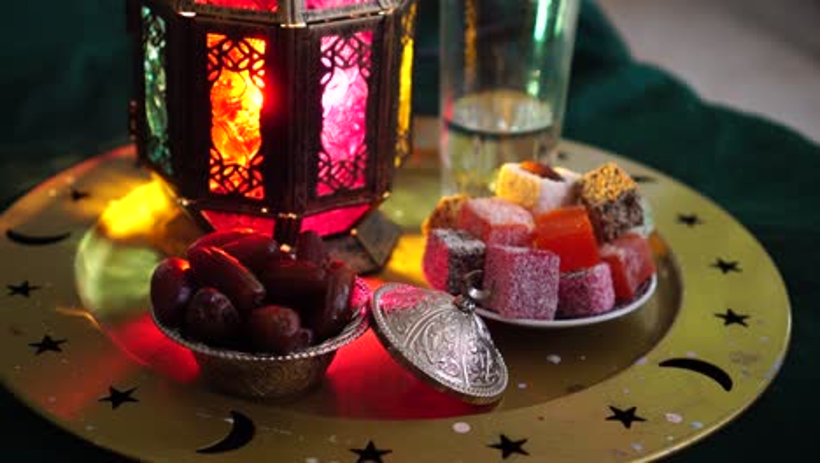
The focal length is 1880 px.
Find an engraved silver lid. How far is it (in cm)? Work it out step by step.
Position in the image: (440, 341)
Endpoints: (377, 290), (503, 390)
Size in pixels = √((503 - 377)² + (390 - 290)²) = 161 px
Real size ≈ 7.0 cm
Distance = focal length × real size / size in pixels = 1880 × 7.0 / 161 = 81.7 cm
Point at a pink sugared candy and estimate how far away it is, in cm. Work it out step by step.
Position in the image: (523, 281)
Endpoints: (487, 255), (556, 307)
Size in pixels = √((556 - 487)² + (307 - 255)²) = 86 px
Real size ≈ 4.0 cm
Distance = focal length × real size / size in pixels = 1880 × 4.0 / 86 = 87.4 cm
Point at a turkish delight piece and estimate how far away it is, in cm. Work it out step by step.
Position in the image: (610, 200)
Endpoints: (601, 165), (621, 234)
Size in pixels = √((621 - 601)² + (234 - 165)²) = 72 px
Real size ≈ 3.5 cm
Distance = focal length × real size / size in pixels = 1880 × 3.5 / 72 = 91.4 cm
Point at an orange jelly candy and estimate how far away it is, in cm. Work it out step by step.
Position in the image: (628, 263)
Endpoints: (628, 299), (629, 234)
Size in pixels = √((629 - 628)² + (299 - 234)²) = 65 px
Real size ≈ 3.1 cm
Distance = focal length × real size / size in pixels = 1880 × 3.1 / 65 = 89.7 cm
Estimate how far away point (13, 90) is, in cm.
117.6
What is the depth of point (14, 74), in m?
1.19
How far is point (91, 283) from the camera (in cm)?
92.1
